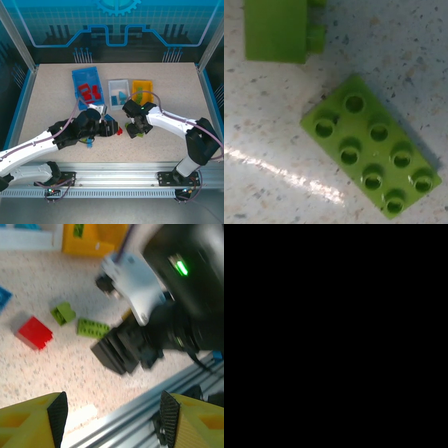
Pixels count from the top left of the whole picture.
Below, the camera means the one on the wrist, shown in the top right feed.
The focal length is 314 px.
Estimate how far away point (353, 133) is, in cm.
13.2
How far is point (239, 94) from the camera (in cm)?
13.3
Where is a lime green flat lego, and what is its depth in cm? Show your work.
Pixel: (373, 146)
Edges: (345, 171), (400, 126)
Size in the image = √((400 - 345)² + (171 - 126)²) = 71 px
Physical size ≈ 3.1 cm
Depth = focal length · physical size / size in the image = 314 · 3.1 / 71 = 13.7 cm
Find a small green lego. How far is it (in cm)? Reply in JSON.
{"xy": [278, 17], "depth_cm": 9.6}
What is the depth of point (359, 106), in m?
0.13
